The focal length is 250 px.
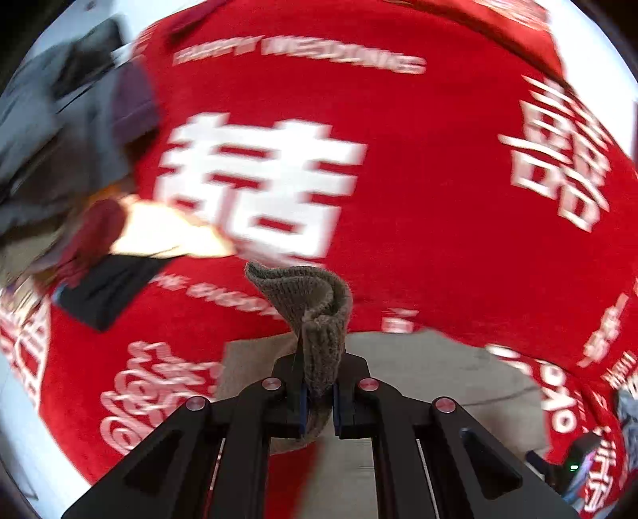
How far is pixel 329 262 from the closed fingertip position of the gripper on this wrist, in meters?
0.289

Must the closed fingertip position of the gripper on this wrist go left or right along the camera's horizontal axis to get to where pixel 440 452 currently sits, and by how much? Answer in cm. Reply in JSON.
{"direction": "right", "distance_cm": 3.3}

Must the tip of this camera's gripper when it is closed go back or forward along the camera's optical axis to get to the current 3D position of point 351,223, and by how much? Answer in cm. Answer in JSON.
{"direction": "forward", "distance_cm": 25.7}

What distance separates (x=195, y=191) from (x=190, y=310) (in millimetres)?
222

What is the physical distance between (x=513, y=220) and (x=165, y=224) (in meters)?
0.630

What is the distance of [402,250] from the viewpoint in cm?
37.9

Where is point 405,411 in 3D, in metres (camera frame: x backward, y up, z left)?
(-0.060, -0.040, -0.025)

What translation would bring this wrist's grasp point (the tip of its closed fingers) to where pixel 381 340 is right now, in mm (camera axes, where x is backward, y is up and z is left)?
(-285, -86, -108)

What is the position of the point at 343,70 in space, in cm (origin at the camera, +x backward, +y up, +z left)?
(-28.8, 31.5, -3.6)

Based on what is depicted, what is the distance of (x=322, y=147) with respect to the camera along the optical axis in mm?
350

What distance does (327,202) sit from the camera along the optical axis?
1.252 ft

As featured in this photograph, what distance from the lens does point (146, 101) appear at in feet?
1.061

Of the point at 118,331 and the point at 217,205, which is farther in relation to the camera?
the point at 217,205

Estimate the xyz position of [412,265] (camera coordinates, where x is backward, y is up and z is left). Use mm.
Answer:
(-377, 11, -147)

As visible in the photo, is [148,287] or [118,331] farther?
[148,287]

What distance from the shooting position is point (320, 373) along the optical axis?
7.5cm

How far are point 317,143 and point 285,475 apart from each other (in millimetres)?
481

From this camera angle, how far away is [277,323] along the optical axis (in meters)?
0.407

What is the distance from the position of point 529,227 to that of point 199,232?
1.929 feet

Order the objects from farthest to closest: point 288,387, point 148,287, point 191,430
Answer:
point 148,287, point 288,387, point 191,430

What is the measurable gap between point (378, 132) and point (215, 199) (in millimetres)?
304

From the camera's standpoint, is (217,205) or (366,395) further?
(217,205)

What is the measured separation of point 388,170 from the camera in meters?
0.343

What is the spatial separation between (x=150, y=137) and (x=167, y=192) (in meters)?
0.138

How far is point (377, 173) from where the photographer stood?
0.349 meters

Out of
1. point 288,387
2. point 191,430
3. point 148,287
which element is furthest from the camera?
point 148,287

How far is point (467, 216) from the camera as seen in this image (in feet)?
1.070
